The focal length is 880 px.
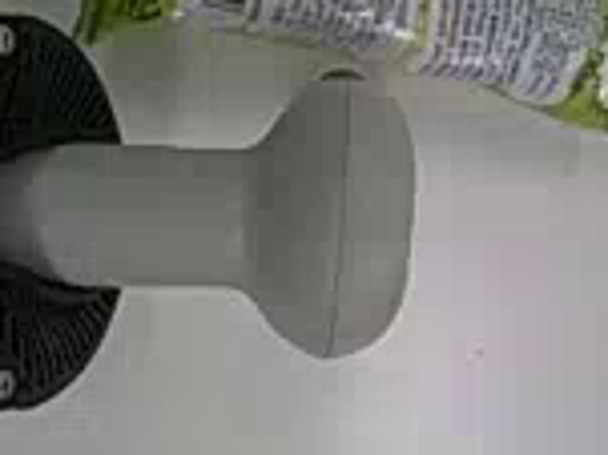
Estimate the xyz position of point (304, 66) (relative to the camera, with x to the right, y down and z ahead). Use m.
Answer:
(0.001, -0.057, 0.311)

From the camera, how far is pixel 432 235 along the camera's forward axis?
34.8 centimetres

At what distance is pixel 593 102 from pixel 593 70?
13 mm

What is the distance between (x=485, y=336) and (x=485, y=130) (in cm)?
8.8

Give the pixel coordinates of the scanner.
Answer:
(332,215)

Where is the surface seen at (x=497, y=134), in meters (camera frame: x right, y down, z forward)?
(0.080, -0.038, 0.354)

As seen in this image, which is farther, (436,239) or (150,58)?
(436,239)

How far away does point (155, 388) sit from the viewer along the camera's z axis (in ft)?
1.01

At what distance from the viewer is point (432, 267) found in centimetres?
35.1

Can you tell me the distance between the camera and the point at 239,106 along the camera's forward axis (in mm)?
303

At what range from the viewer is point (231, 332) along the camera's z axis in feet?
1.04

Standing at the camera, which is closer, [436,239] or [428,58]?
[428,58]

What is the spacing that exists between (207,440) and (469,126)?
0.515 ft

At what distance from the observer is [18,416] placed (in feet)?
0.95

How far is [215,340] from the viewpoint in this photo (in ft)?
1.03

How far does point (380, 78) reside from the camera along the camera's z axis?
1.067 feet

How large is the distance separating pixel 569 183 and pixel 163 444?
0.20 m
